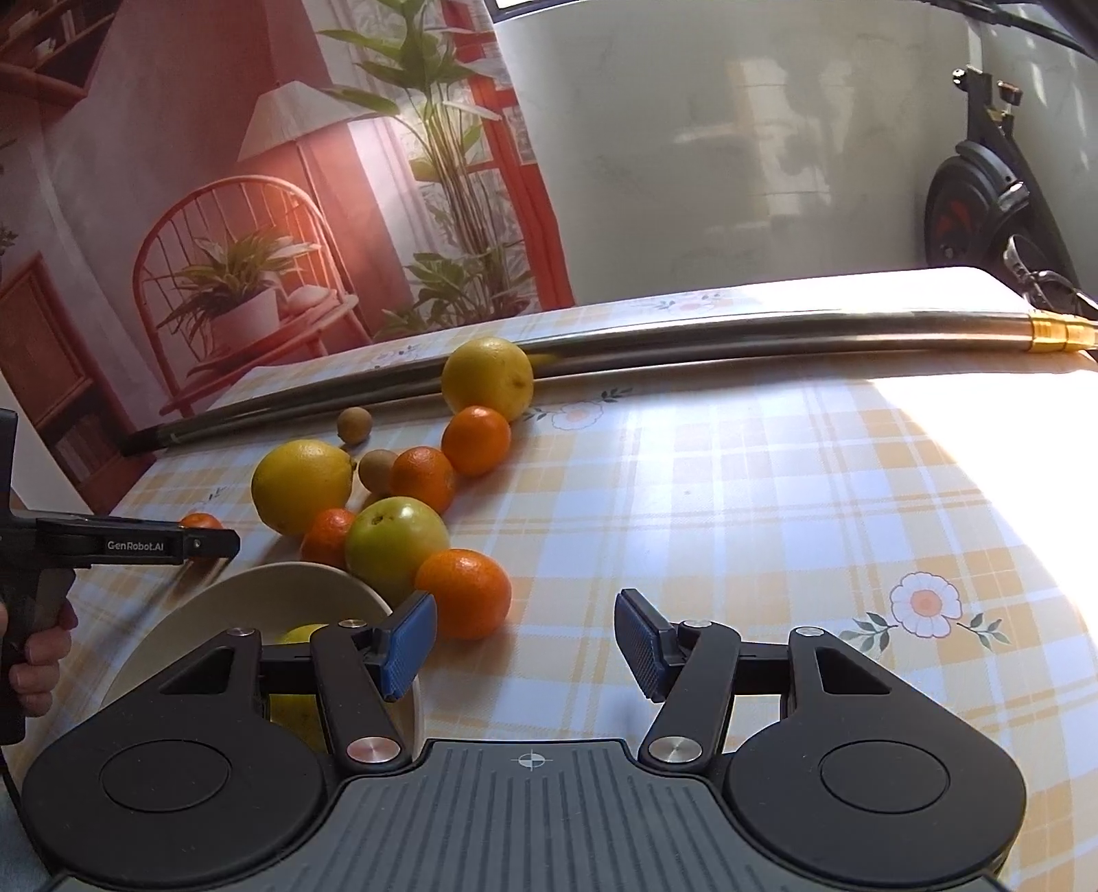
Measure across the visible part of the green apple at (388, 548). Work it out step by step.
True span ≈ 4.3 cm
Opposite edges: (362, 581), (425, 504)
Span in the image = √((425 - 362)² + (581 - 504)²) = 99 px
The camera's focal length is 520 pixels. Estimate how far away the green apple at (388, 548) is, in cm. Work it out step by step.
Depth = focal length × true span / span in the image = 520 × 4.3 / 99 = 22.6 cm
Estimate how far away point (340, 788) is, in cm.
5.1
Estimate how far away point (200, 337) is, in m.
0.821
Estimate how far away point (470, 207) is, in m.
0.988
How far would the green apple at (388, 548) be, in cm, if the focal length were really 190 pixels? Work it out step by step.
Depth = focal length × true span / span in the image = 190 × 4.3 / 99 = 8.3 cm
